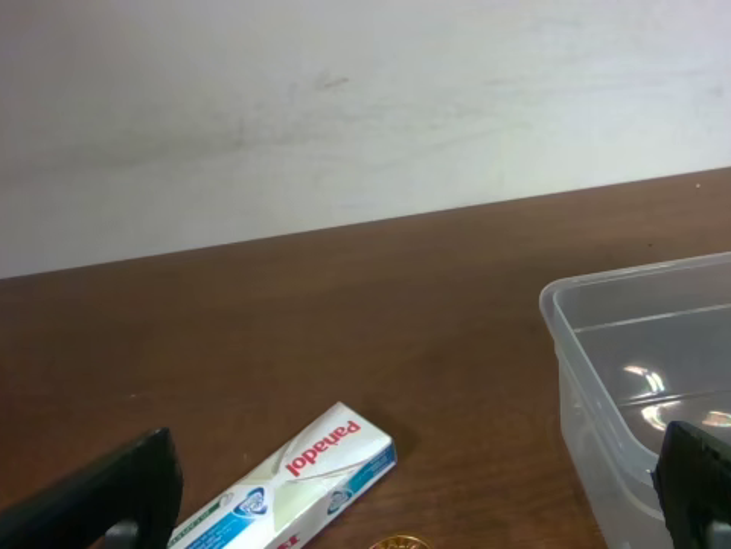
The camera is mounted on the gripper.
The gap between the jaw tips and the box at pixel <297, 490> is about 191mm.
